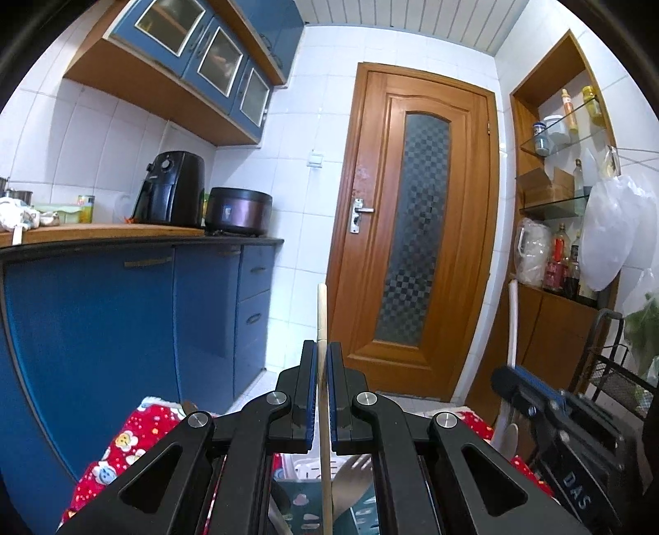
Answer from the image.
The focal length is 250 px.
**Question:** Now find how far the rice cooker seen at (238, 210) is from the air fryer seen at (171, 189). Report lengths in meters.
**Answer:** Around 0.356 m.

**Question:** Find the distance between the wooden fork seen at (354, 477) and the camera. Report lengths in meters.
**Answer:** Around 0.114 m.

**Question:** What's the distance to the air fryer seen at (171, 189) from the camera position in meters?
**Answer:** Around 0.696 m.

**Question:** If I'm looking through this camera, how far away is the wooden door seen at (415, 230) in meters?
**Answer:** Around 1.220 m.

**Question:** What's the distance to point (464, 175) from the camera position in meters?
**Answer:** Around 1.119 m.

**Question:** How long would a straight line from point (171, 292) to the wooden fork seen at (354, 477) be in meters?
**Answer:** Around 0.633 m.

